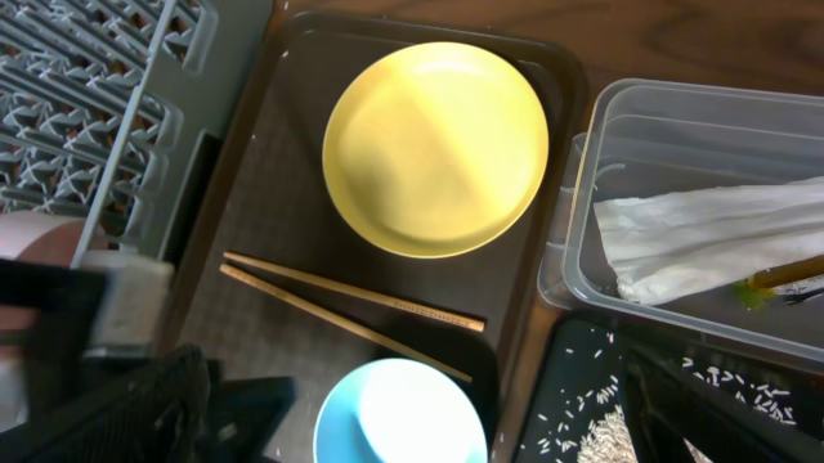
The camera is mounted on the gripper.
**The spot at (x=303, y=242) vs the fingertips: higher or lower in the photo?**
In the photo, the spot at (x=303, y=242) appears higher than the fingertips.

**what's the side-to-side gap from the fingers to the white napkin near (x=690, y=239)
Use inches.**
Roughly 7.7 inches right for the white napkin near (x=690, y=239).

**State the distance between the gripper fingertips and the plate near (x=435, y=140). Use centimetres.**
That's about 29.0 centimetres.

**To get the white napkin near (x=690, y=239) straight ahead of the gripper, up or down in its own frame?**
In gripper coordinates, pointing straight at the white napkin near (x=690, y=239) requires the gripper to move down.

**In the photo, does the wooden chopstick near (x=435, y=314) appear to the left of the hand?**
No

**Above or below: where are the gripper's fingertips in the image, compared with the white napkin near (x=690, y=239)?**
The gripper's fingertips appear below the white napkin near (x=690, y=239) in the image.

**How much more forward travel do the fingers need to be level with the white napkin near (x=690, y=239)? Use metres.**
About 0.190 metres, forward only.

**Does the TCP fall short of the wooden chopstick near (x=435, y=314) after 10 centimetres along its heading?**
Yes

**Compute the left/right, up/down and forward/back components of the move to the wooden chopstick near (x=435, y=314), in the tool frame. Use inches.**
Measured from the fingertips in the gripper's own frame, the wooden chopstick near (x=435, y=314) lies 0.8 inches right, 5.1 inches down and 8.1 inches forward.

